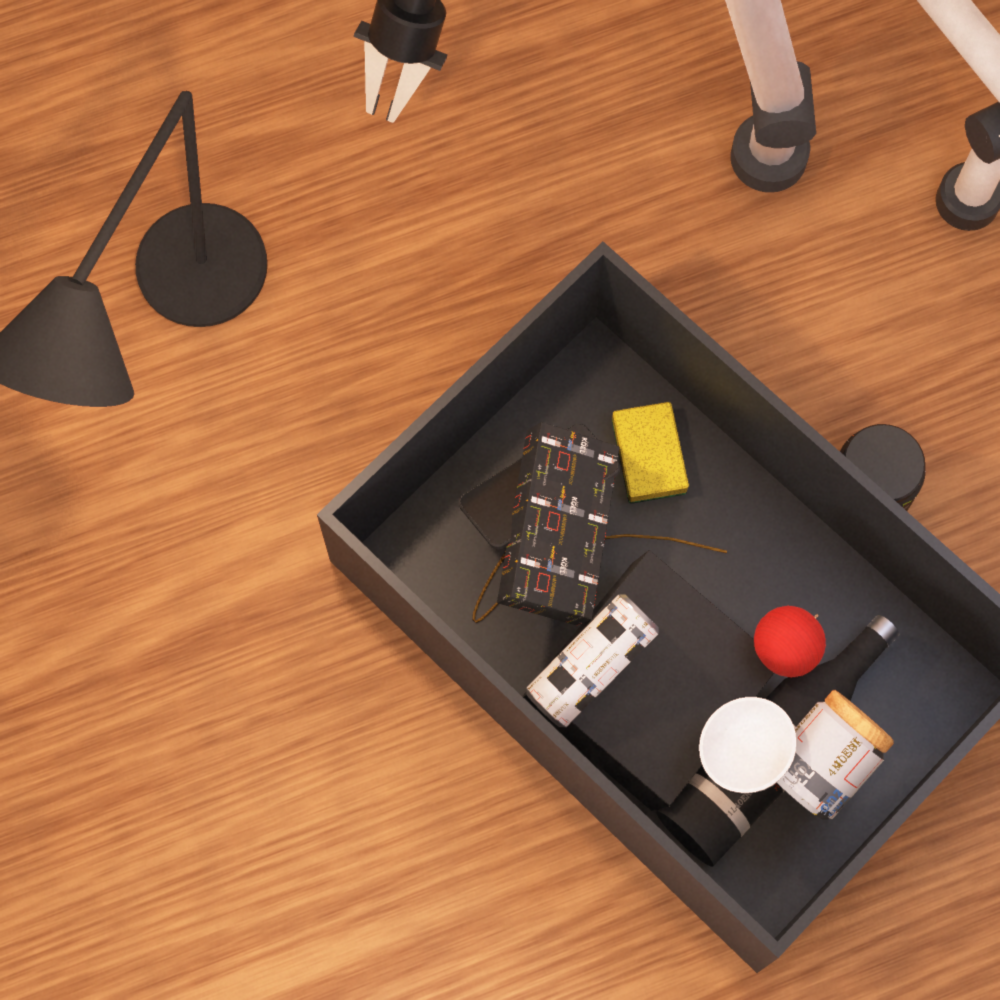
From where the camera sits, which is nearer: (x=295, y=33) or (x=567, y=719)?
(x=567, y=719)

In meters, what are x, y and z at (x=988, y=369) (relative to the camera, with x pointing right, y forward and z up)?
(0.522, 2.295, 0.139)

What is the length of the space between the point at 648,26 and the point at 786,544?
0.620 m

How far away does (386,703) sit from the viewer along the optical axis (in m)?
2.189

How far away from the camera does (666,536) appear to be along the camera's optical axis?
223.7cm

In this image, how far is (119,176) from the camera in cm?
236.0

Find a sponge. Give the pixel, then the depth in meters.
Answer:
(650, 452), 2.236 meters

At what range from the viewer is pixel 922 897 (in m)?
2.132

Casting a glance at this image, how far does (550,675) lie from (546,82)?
2.380 ft

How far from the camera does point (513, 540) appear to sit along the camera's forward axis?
2106 millimetres

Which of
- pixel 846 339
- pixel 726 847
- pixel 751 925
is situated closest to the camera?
pixel 751 925

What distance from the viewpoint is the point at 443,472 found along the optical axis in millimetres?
2258

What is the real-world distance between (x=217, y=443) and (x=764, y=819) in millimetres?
689

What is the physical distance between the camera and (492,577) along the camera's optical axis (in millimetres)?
2223

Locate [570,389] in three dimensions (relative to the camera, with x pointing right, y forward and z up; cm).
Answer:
(7.5, 228.5, 11.7)

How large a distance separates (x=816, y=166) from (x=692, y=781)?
2.334 ft

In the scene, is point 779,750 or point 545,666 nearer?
point 779,750

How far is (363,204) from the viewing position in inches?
92.54

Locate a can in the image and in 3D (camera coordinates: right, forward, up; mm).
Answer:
[592,661], at (87, 2028, -152)
